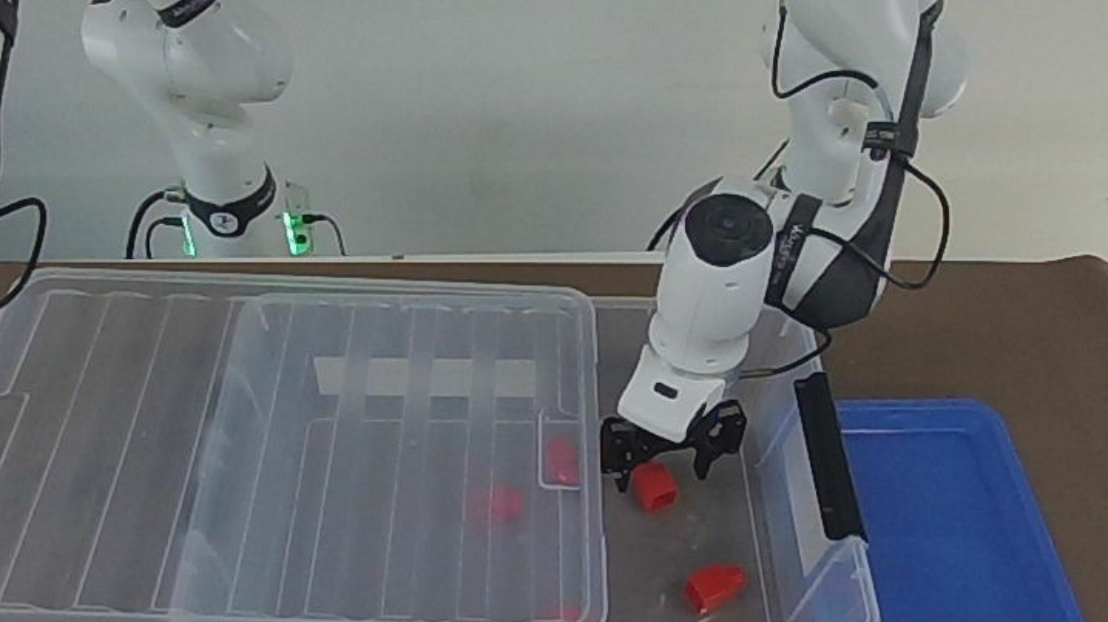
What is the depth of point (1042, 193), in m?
1.997
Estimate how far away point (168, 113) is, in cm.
116.0
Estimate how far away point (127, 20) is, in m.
1.085
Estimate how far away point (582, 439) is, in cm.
87.3
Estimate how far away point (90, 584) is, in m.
0.763
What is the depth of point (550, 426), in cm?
87.8
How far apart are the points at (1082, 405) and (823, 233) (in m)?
0.552
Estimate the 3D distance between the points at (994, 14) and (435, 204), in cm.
108.3
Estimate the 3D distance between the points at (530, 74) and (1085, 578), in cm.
124.7
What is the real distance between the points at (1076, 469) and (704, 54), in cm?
100.7
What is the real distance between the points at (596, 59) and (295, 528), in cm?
121.5
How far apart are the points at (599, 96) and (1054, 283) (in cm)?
88.2
